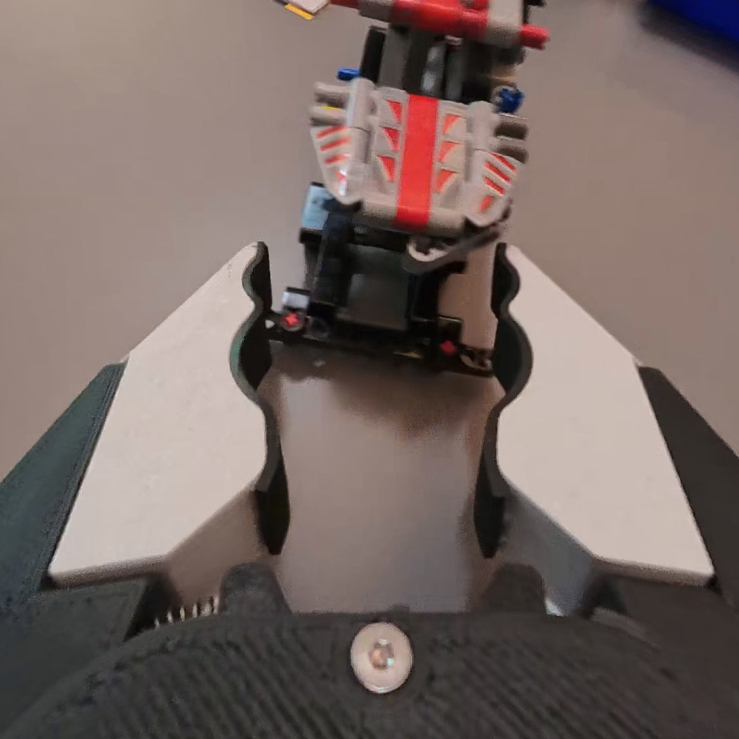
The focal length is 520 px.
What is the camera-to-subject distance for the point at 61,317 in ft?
0.554

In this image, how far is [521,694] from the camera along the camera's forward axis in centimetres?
5.2

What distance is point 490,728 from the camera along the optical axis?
0.050 m

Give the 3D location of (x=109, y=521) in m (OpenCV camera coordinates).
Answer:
(-0.032, 0.018, 0.070)

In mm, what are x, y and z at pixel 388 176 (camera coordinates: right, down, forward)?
(5, -46, 118)

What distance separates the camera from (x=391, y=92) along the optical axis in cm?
12.4

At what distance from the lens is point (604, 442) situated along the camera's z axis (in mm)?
78

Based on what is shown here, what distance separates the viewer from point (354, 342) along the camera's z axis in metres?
0.165

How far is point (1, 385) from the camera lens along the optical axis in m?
0.160

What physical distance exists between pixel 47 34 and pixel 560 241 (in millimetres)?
235

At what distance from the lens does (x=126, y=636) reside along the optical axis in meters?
0.060

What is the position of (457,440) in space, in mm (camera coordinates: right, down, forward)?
(29, 21, 172)

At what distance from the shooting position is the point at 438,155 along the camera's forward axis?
0.395 feet
